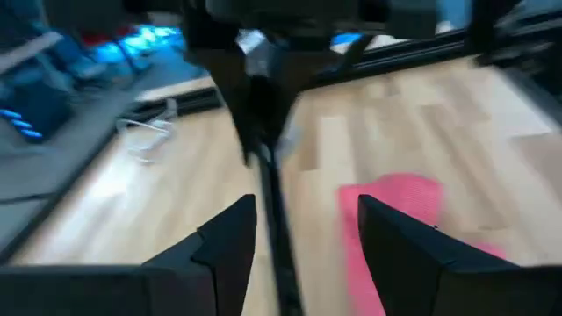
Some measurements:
From the lens, the point at (183,169) is about 18.2 in away.
From the lens, the point at (428,173) is about 12.7 in away.
From the lens, the point at (378,78) is about 19.7 in away.
From the lens, the point at (81,96) is about 147.2 in away.
From the lens, the point at (32,128) is about 120.7 in away.
